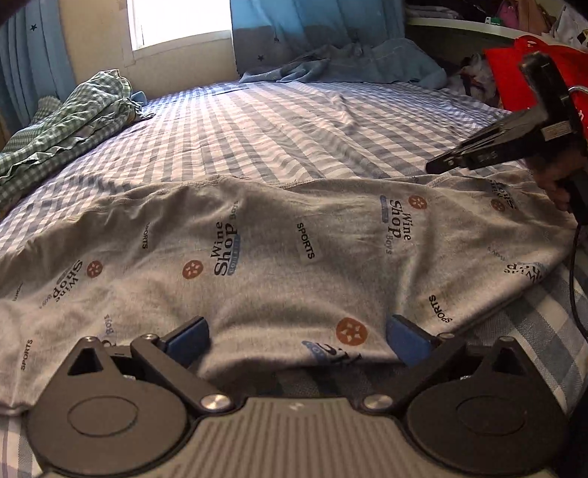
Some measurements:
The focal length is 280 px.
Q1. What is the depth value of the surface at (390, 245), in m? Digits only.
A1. 0.177

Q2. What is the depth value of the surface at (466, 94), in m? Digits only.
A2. 0.859

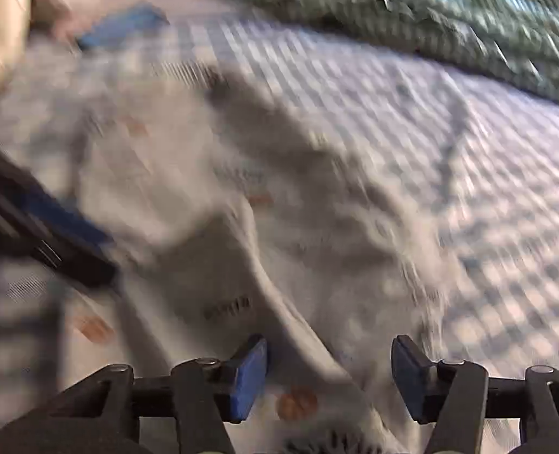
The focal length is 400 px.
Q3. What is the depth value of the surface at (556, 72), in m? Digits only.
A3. 0.541

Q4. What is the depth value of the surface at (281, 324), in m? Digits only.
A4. 0.150

